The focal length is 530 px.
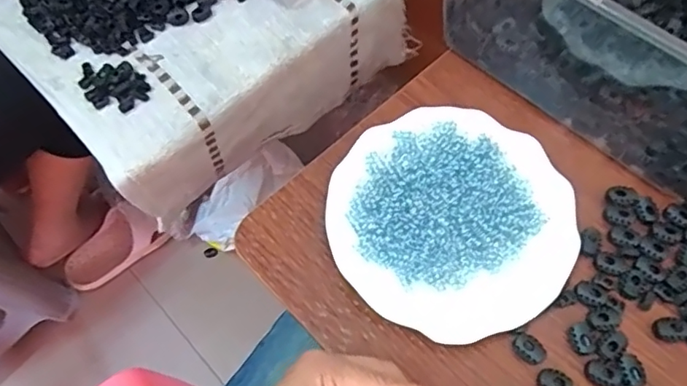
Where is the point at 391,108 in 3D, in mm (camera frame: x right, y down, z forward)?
(43, -75, 478)

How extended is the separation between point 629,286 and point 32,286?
823 millimetres

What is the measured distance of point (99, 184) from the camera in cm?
96.2

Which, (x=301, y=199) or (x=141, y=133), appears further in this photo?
(x=141, y=133)

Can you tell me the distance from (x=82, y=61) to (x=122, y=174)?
14.0 centimetres

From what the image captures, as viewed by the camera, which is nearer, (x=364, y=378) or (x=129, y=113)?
(x=364, y=378)

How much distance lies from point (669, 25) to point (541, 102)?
0.14 meters

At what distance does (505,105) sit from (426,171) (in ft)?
0.41

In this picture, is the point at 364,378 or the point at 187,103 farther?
the point at 187,103

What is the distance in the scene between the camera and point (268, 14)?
0.56 m

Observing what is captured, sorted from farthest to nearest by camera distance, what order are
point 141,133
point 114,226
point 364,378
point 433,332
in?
point 114,226 > point 141,133 > point 433,332 > point 364,378

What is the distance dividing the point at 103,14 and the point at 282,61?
191mm

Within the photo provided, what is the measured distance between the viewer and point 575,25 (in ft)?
1.57

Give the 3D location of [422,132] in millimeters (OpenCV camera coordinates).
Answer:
(66, -51, 444)

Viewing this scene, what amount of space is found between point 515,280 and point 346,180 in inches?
5.79

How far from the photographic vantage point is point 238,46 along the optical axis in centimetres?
54.3

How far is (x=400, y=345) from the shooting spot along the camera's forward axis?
0.39m

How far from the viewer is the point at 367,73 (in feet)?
2.21

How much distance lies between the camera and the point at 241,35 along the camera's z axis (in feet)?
1.81

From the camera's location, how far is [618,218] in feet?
1.37

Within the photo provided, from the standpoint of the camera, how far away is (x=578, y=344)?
1.237 ft

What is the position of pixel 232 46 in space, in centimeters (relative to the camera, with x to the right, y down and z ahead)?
(-11.4, -15.0, 54.7)

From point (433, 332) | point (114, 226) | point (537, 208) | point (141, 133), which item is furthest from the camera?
point (114, 226)
